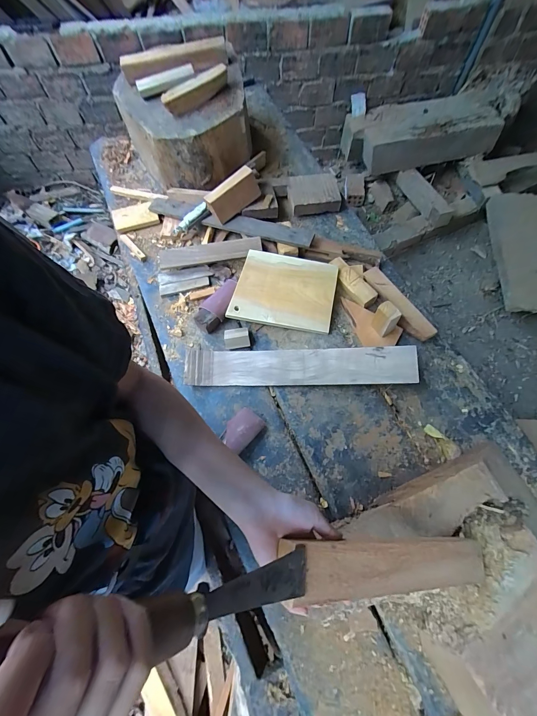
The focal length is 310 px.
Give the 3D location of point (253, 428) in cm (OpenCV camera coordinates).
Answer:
(-3.2, 15.1, 66.3)

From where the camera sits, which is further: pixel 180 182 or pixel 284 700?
pixel 180 182

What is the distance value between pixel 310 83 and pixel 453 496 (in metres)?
1.901

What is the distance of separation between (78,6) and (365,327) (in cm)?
203.6

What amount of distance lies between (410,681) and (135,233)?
3.816 feet

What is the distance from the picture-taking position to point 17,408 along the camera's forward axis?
0.175 m

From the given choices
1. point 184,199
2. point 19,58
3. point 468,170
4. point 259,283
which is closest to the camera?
point 259,283

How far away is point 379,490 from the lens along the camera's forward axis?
62.3 cm

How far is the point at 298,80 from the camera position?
1.489 m

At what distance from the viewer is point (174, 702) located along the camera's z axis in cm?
87.5

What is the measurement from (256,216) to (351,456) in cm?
67.5

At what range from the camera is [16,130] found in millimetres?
1484

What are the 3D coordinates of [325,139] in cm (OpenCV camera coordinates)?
(34.1, -131.7, 186.0)

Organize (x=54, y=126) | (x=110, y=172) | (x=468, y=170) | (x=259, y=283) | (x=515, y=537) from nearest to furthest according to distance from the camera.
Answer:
(x=515, y=537), (x=259, y=283), (x=110, y=172), (x=54, y=126), (x=468, y=170)

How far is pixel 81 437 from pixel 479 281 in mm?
1845

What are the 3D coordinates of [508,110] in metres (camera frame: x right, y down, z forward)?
(1.249, -1.286, 1.601)

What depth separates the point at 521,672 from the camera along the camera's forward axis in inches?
15.34

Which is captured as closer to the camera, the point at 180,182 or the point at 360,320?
the point at 360,320

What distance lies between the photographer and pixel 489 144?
1.634m

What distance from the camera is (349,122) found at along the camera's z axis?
1694 millimetres

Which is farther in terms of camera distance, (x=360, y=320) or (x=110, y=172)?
(x=110, y=172)

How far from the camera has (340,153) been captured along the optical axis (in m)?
1.912

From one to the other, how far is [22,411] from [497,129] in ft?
7.324
